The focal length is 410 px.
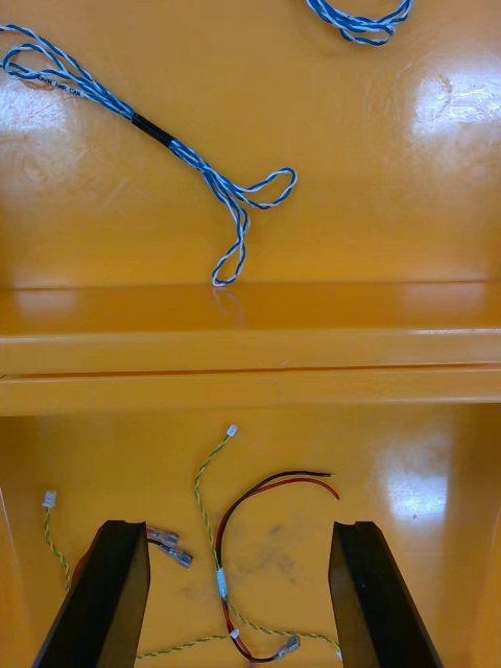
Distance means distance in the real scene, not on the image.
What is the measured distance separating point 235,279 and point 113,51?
109 millimetres

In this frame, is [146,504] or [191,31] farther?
[146,504]

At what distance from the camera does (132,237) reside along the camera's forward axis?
0.196m

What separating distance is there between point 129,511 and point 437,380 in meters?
0.186

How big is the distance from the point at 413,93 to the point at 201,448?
0.203 m

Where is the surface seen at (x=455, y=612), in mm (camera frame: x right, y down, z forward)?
(144, 188, 274)

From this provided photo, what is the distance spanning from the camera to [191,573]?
25.6cm

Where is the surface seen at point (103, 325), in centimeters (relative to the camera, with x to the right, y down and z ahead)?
(-5.2, -0.3, 15.5)

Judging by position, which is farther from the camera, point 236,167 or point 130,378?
point 236,167

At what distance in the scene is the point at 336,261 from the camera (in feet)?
0.662

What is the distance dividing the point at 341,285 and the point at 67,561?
9.10 inches

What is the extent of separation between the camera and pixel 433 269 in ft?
0.671

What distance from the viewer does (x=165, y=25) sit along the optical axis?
0.170m

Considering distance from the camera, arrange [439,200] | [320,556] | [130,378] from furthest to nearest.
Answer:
[320,556] → [439,200] → [130,378]

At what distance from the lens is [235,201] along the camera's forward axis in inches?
7.45

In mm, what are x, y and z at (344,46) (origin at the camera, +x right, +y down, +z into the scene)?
(44, -123, 174)

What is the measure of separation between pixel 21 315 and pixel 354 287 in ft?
0.491

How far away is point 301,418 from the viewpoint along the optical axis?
0.746ft

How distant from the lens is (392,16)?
0.166m

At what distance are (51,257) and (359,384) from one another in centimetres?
15.3

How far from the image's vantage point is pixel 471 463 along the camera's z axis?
0.239 meters

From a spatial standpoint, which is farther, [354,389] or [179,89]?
[179,89]

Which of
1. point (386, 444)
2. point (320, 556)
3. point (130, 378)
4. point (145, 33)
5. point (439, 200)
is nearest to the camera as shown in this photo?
point (130, 378)
